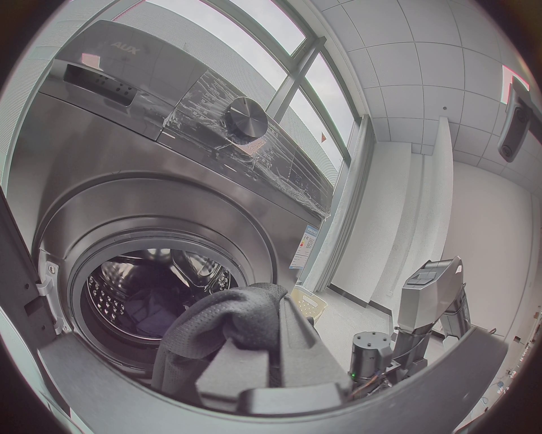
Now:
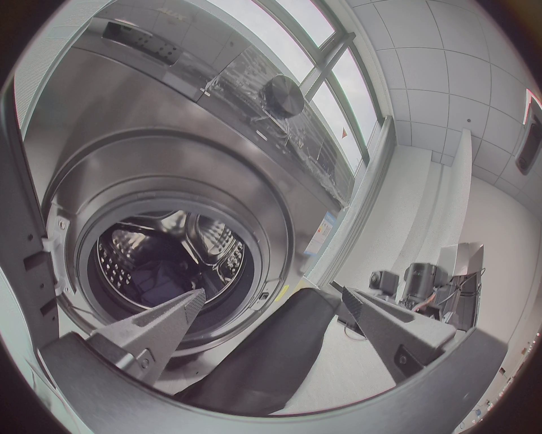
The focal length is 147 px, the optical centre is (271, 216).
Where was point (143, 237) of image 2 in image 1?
[132, 266]
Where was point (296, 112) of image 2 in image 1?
[260, 134]
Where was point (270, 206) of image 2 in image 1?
[246, 231]
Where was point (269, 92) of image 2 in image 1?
[228, 118]
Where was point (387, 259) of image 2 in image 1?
[381, 254]
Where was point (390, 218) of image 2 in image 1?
[378, 214]
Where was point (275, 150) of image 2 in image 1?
[242, 176]
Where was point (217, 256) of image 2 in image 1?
[207, 277]
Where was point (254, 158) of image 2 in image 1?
[223, 188]
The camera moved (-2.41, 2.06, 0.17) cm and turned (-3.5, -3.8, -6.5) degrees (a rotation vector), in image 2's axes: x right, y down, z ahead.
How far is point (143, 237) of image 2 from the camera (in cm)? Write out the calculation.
Same point in image 1: (132, 266)
Lens distortion: too large to triangulate
Estimated depth ≈ 36.4 cm
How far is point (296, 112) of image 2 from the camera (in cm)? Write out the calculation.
Same point in image 1: (260, 134)
Lens distortion: too large to triangulate
Estimated depth ≈ 16.6 cm
